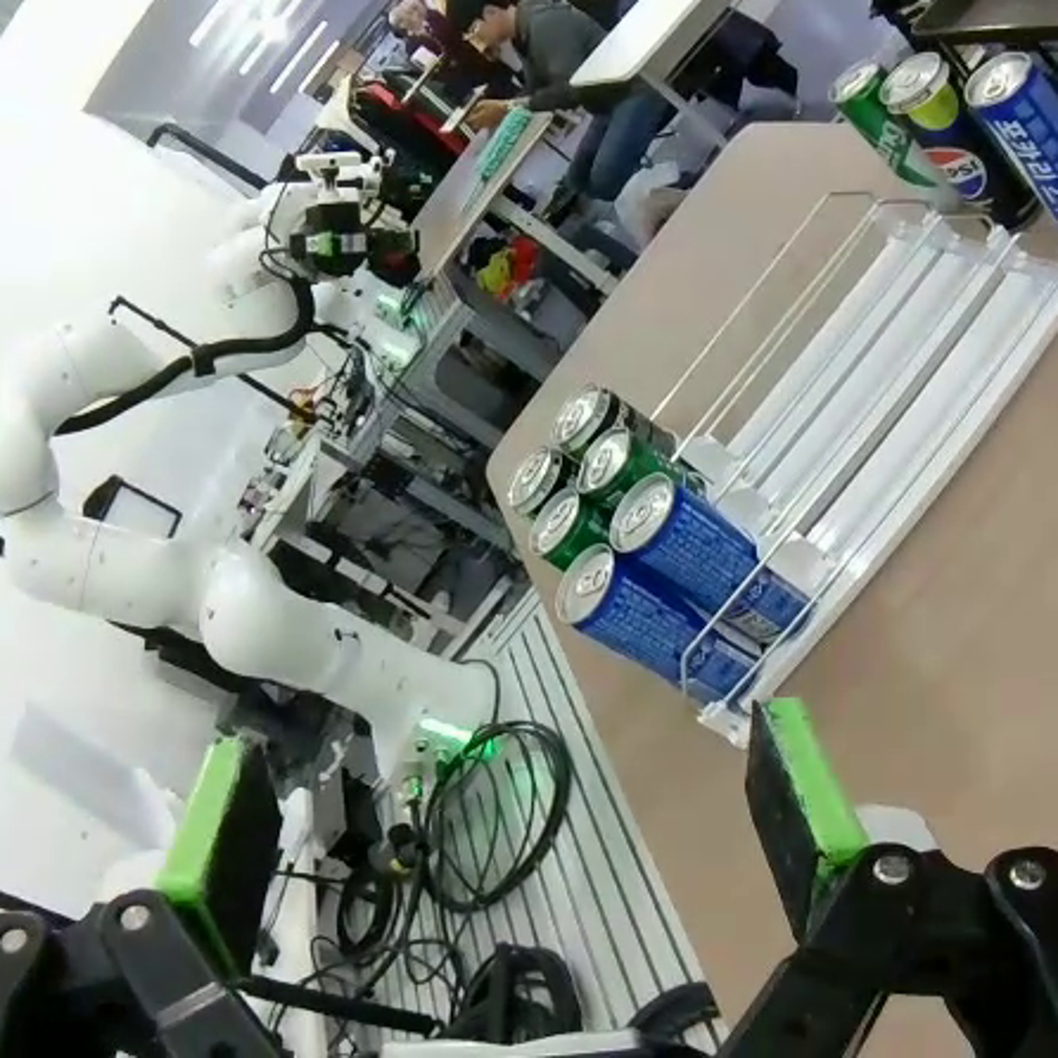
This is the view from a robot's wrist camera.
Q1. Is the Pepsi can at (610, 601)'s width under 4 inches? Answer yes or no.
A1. Yes

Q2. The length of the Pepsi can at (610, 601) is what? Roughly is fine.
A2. 5 inches

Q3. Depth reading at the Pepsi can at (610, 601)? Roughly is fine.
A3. 19 inches

